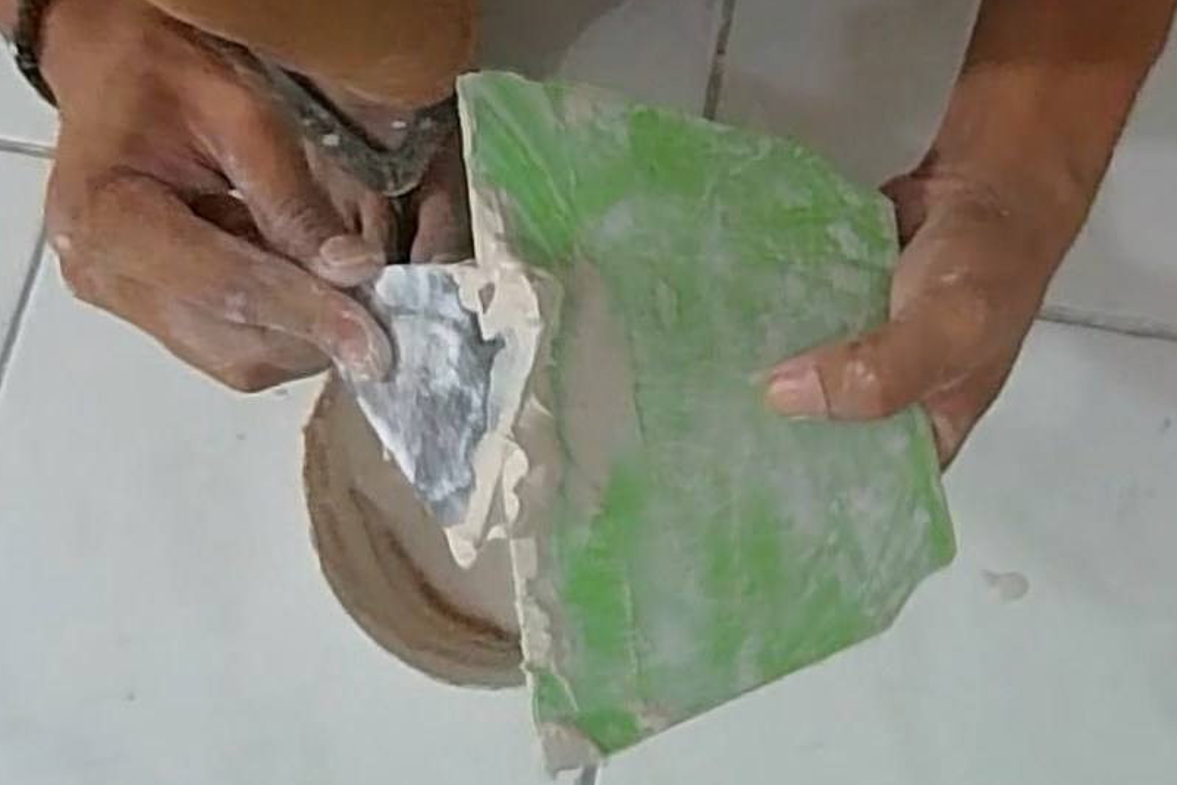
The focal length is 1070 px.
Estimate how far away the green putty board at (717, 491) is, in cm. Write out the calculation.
Edges: (479, 72), (610, 758)
Physical size ≈ 18.7 cm
Size in the image = sqrt((610 - 479)^2 + (758 - 72)^2) = 698 px
Depth = focal length * physical size / size in the image = 1070 * 18.7 / 698 = 28.7 cm
